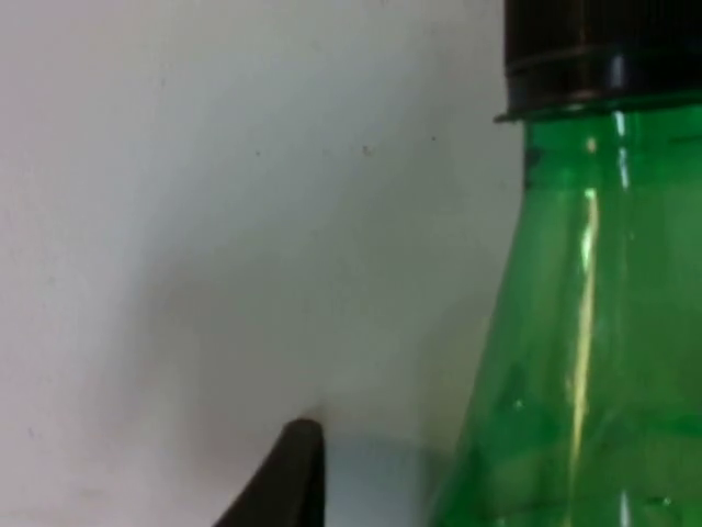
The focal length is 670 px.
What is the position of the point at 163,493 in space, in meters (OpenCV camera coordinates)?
(-0.033, 0.037, 0.119)

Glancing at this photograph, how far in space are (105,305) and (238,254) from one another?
0.077 feet

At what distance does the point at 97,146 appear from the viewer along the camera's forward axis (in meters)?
0.11

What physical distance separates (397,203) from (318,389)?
3.5 cm

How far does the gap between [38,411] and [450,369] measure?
7.1 centimetres

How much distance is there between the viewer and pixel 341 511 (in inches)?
4.84

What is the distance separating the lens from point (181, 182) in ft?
0.36

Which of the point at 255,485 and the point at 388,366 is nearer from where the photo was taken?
the point at 255,485

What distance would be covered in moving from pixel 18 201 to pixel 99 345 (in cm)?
2.6

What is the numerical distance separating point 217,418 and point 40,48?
0.07 metres

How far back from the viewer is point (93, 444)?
117 millimetres

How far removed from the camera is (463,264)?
11.6cm

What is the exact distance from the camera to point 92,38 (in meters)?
0.10

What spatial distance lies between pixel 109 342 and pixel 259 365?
25 mm

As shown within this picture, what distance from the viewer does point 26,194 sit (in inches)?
4.23

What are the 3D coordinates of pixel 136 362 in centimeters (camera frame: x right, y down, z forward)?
(-3.6, 1.4, 11.4)

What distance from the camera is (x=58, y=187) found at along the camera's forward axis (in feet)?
0.35

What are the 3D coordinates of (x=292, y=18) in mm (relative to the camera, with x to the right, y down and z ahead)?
(-9, -41, 105)

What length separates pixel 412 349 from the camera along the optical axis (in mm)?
118
